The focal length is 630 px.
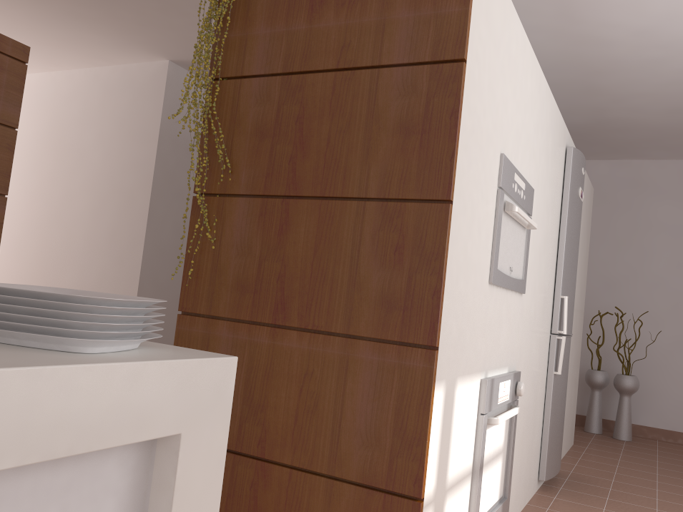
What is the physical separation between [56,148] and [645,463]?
502 cm

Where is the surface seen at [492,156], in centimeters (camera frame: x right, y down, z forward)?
(50, -33, 211)

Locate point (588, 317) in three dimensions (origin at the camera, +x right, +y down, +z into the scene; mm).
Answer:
(2306, 570, 5949)

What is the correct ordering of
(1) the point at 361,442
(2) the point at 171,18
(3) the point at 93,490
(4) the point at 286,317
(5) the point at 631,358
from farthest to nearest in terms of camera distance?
(5) the point at 631,358 > (2) the point at 171,18 > (4) the point at 286,317 > (1) the point at 361,442 > (3) the point at 93,490

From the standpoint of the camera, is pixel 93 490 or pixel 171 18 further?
pixel 171 18

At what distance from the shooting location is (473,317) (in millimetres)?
2031

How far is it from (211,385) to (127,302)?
0.57 feet

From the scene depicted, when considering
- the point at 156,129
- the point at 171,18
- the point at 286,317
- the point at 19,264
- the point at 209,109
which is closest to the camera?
the point at 286,317

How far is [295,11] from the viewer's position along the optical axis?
6.68 feet

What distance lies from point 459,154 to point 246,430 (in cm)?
104

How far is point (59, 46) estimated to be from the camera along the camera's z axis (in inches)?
179

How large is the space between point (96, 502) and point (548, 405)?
308 centimetres

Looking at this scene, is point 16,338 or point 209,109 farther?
point 209,109

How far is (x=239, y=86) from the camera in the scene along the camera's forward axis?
2101 mm

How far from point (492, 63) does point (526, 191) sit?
0.71 metres

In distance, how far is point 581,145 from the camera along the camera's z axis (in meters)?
5.64

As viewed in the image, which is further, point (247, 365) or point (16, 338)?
point (247, 365)

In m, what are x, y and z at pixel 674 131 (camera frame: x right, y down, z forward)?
(2.61, -0.97, 5.00)

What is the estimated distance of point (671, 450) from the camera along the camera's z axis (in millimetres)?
5155

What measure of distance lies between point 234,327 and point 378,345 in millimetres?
494

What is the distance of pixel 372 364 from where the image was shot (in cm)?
178

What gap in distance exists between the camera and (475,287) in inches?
79.6

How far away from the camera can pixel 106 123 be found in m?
4.81
